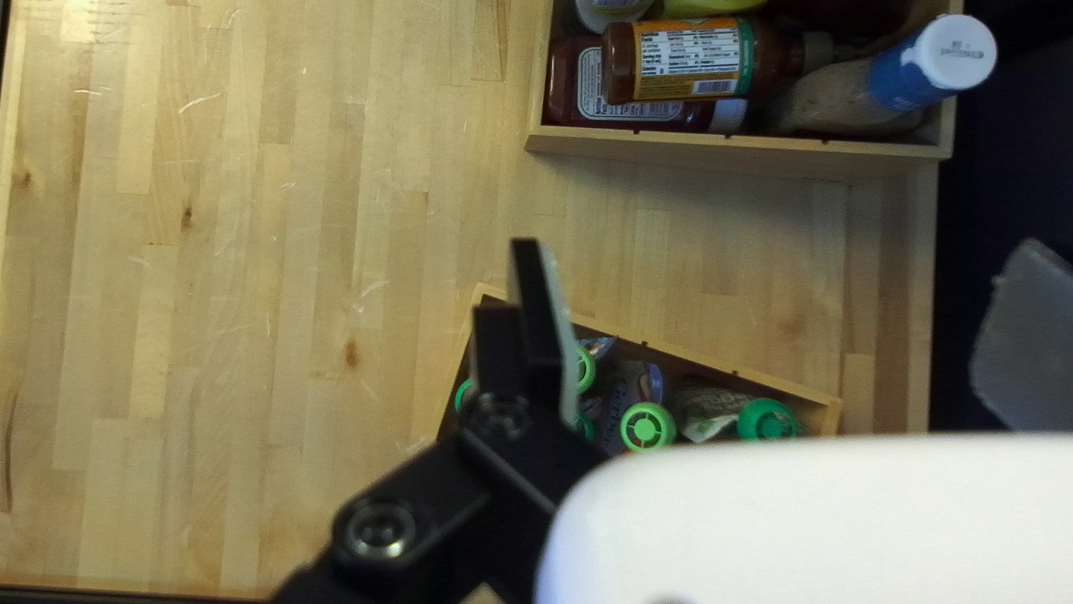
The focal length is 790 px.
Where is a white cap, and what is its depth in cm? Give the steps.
Position in the image: (954, 52)
Edge pixels: (925, 27), (986, 77)
Size in pixels = √((986 - 925)² + (77 - 27)²) = 79 px
Physical size ≈ 4.3 cm
Distance = focal length · physical size / size in pixels = 790 · 4.3 / 79 = 43.0 cm
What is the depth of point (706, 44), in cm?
52.5
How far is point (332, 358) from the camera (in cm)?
63.6
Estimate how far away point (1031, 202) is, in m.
0.759
